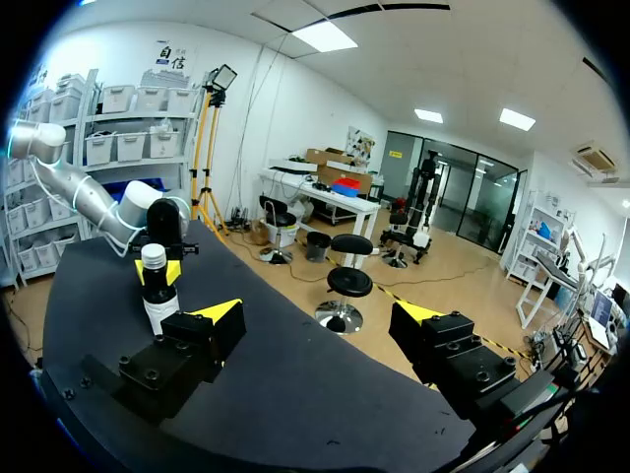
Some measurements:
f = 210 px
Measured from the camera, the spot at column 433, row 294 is 1.95 m away.
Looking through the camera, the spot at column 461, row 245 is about 3.67 m away.
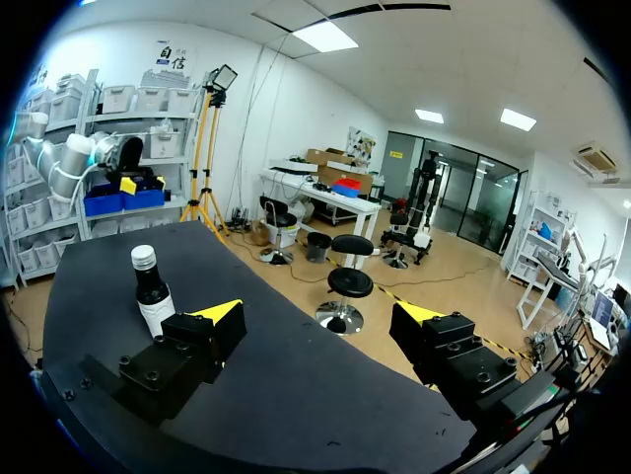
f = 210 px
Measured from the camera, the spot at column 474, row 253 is 3.38 m away.
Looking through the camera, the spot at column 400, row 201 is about 4.79 m away.
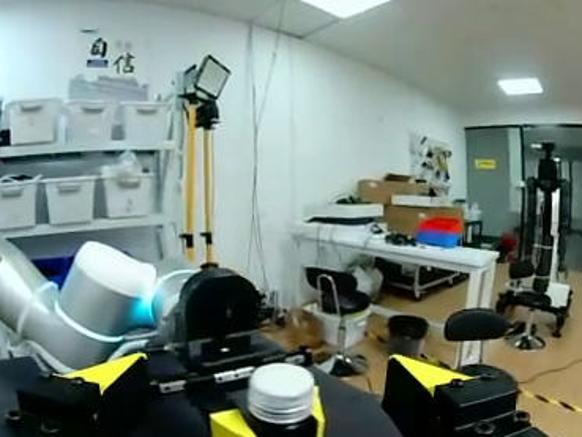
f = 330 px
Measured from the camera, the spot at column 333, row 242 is 2.28 m away.
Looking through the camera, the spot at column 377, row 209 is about 2.41 m away.
